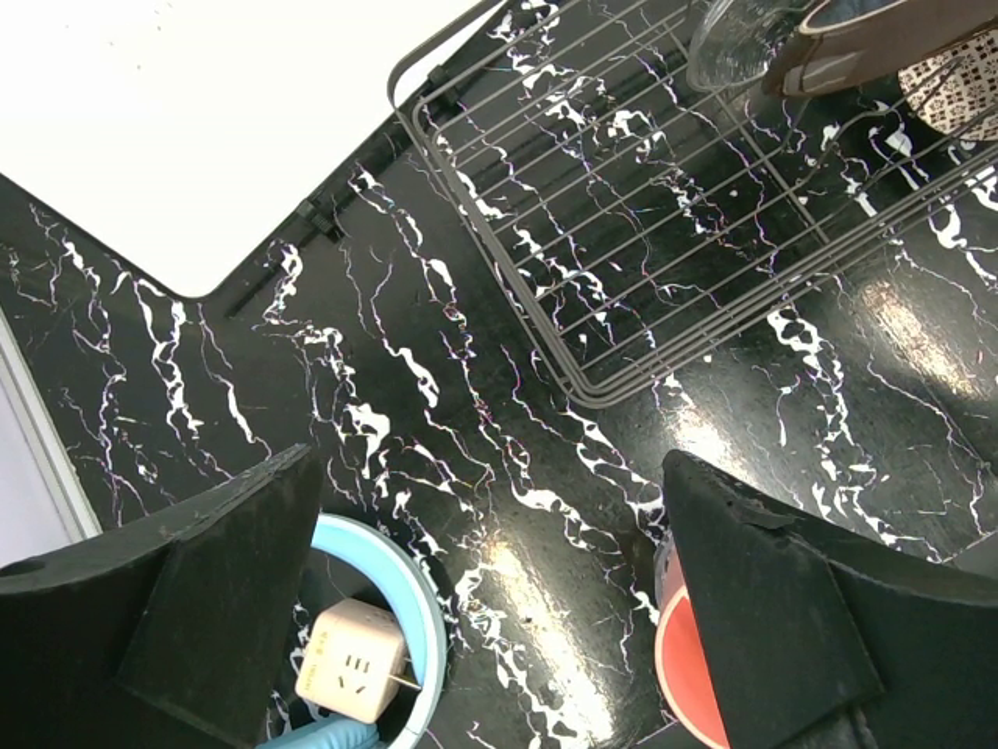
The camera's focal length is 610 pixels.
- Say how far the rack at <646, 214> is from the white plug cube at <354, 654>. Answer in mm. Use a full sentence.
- The vector from the rack at <646, 214> to the white plug cube at <354, 654> has a length of 369mm.
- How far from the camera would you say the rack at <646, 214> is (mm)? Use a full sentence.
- Along the camera's viewing axis, the rack at <646, 214> is 456mm out.
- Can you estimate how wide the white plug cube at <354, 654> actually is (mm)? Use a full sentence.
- The true width of the white plug cube at <354, 654> is 60mm.
